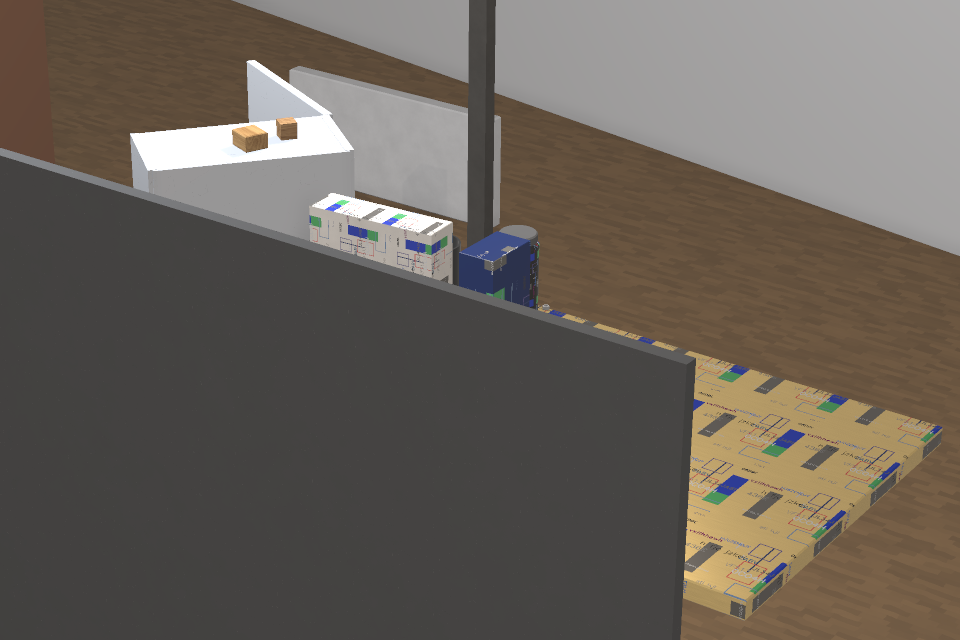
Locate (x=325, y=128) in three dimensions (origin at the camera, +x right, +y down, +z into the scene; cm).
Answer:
(-22.9, -28.3, 336.1)

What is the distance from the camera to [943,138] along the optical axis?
5.946 meters

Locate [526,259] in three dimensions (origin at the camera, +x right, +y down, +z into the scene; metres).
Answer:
(0.068, -0.089, 3.346)

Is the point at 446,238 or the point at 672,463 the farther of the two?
the point at 446,238

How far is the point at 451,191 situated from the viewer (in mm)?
6183

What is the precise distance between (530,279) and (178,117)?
3.679 meters

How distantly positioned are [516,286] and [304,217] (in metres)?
0.327

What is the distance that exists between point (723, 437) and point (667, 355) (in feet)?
2.311

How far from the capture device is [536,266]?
134.83 inches

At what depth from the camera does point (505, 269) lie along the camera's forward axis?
3.303 metres

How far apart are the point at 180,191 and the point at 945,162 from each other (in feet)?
10.516

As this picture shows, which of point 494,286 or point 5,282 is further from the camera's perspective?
point 494,286

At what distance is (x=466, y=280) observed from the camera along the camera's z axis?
3311 mm

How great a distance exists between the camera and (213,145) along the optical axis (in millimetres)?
3293

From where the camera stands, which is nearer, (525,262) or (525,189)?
(525,262)

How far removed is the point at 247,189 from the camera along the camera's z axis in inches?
128.10

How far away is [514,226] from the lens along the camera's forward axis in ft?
11.276

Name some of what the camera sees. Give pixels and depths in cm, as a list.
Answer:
- block [250,138]: 326.1 cm
